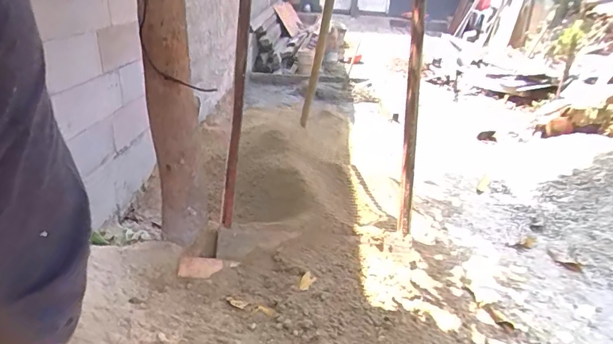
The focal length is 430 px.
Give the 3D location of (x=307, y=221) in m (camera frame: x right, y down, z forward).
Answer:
(0.005, 0.231, 2.002)

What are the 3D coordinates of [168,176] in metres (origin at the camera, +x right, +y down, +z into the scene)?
(-0.594, 0.019, 1.835)

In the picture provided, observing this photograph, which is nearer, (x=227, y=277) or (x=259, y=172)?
(x=227, y=277)

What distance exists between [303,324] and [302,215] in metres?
0.570

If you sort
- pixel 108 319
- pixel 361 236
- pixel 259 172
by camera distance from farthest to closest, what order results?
pixel 259 172
pixel 361 236
pixel 108 319

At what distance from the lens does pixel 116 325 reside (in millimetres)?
1441

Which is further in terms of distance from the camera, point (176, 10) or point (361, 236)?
point (361, 236)

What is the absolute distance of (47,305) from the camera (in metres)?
0.290

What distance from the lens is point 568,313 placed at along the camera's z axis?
2.017 metres

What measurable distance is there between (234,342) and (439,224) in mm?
1613

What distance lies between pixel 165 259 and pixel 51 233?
1612 mm

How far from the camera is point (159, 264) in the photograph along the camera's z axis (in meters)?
1.793

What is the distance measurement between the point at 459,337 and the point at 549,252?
3.734 ft

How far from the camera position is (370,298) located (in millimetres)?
1780

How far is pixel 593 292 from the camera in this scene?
2.193 metres

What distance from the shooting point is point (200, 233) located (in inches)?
72.75

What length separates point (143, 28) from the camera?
5.383 ft

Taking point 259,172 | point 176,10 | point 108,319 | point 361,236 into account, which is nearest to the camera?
point 108,319

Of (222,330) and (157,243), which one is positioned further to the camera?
(157,243)

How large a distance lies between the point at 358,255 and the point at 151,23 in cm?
128.5

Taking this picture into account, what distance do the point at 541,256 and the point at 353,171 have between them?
1191 millimetres

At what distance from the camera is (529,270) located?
2.326m

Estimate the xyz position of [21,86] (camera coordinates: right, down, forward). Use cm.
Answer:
(-14.9, -4.5, 22.3)
